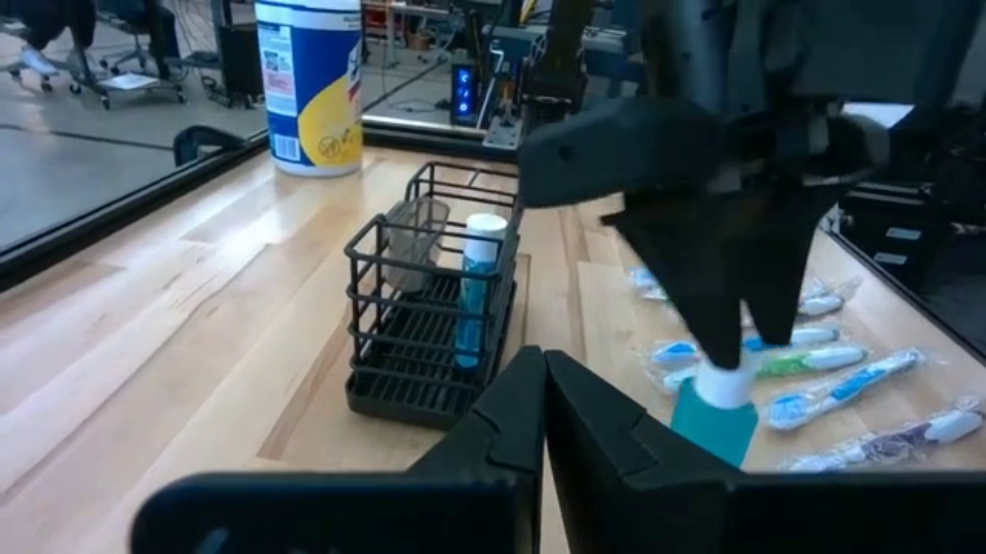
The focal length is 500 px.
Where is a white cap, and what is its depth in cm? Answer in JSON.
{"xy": [724, 385], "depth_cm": 22.9}
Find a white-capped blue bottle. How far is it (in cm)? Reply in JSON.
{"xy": [484, 223], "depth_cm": 30.1}
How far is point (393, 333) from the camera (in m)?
0.341
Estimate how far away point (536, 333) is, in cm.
37.6
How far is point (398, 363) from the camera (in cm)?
31.7
